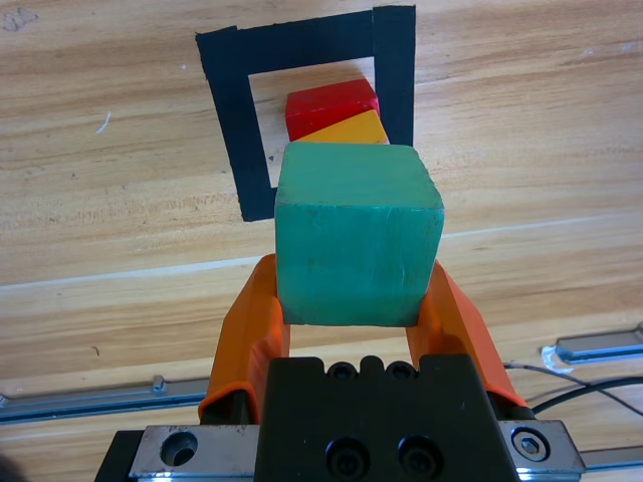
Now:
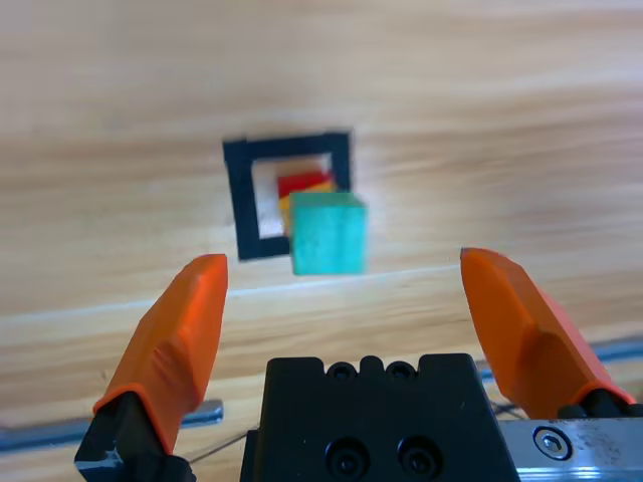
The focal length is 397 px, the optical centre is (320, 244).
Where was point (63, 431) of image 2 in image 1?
[66, 403]
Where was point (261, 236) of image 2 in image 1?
[273, 184]
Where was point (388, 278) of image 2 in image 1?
[456, 239]
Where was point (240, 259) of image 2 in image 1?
[245, 219]
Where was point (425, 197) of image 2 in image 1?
[530, 120]
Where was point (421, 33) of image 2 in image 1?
out of view
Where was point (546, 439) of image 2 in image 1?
on the gripper
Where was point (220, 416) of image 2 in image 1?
hidden
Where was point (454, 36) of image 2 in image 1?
out of view
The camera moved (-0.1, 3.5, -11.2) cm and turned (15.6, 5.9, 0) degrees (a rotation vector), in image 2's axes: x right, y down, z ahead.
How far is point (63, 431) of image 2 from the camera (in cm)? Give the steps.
In image 1: (66, 403)
Lens distortion: small
Corrected for the turn = (66, 403) rotated by (-15.6, -5.9, 0) degrees = (-50, 570)
Shift in y = 570 - 431 = 139 px
Pixels from centre = 570 - 244 = 326 px
Depth = (focal length · move down - pixels from centre · move ahead) / shift = (397 · 3.5 - 326 · (-11.2)) / 139 = (1389.5 - (-3651.2)) / 139 = 5040.7 / 139 = 36.3 cm
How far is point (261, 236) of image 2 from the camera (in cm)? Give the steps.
In image 1: (273, 184)
Lens distortion: small
Corrected for the turn = (273, 184) rotated by (-15.6, -5.9, 0) degrees = (231, 293)
Shift in y = 293 - 236 = 57 px
Pixels from centre = 293 - 244 = 49 px
Depth = (focal length · move down - pixels from centre · move ahead) / shift = (397 · 3.5 - 49 · (-11.2)) / 57 = (1389.5 - (-548.8)) / 57 = 1938.3 / 57 = 34.0 cm
